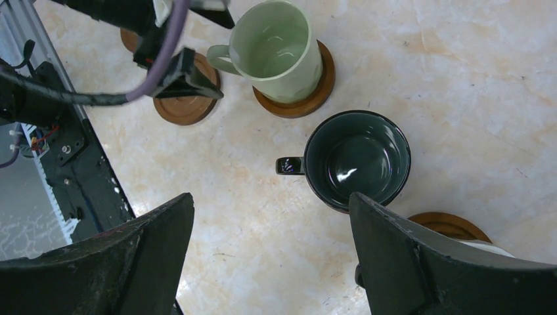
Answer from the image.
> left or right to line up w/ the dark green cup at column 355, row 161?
right
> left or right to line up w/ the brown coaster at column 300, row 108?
right
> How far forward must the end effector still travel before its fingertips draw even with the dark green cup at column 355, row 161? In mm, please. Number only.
126
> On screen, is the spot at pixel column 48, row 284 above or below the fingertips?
Below
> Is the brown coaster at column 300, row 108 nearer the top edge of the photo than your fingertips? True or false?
True
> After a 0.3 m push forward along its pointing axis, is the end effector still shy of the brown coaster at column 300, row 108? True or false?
False
